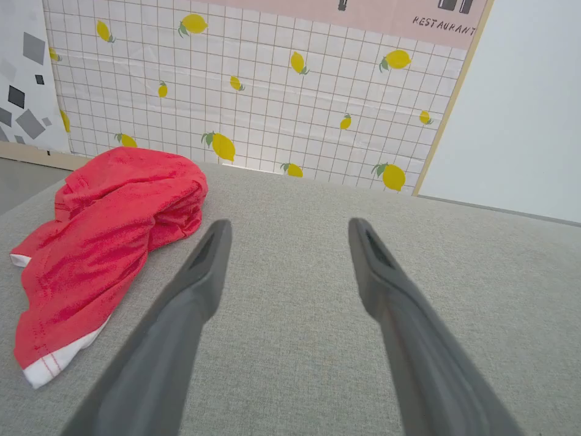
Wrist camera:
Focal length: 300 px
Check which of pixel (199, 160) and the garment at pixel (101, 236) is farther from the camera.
Pixel (199, 160)
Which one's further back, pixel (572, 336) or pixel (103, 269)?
Pixel (572, 336)
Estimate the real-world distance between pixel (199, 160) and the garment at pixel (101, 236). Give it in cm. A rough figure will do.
86 centimetres
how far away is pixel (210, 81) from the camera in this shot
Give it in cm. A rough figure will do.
92 centimetres
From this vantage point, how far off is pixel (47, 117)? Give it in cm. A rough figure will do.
101 centimetres
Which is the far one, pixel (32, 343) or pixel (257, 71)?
Pixel (257, 71)
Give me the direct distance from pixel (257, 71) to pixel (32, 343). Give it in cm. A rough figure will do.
89 centimetres
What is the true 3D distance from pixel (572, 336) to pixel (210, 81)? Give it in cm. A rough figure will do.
99 centimetres
